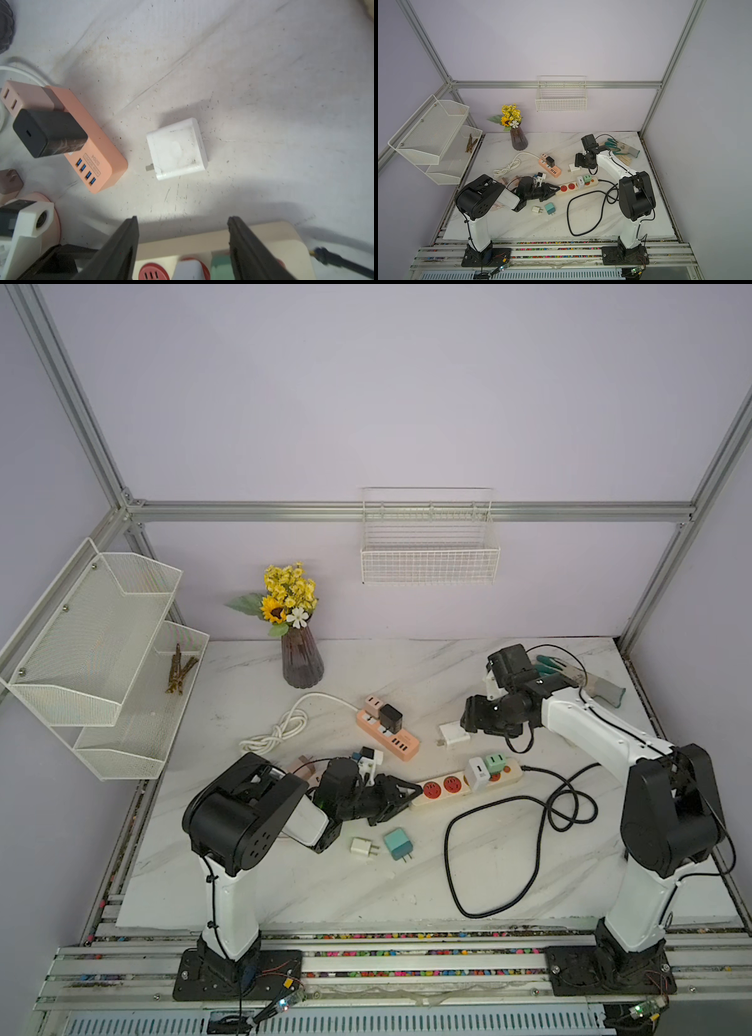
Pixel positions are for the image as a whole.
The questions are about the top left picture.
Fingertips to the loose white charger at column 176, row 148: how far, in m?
0.083 m

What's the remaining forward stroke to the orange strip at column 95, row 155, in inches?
4.2 in

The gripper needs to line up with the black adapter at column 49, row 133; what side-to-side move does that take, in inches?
left: 5.4 in

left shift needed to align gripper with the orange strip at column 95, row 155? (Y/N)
Y

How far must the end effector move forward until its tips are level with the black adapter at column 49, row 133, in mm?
83 mm

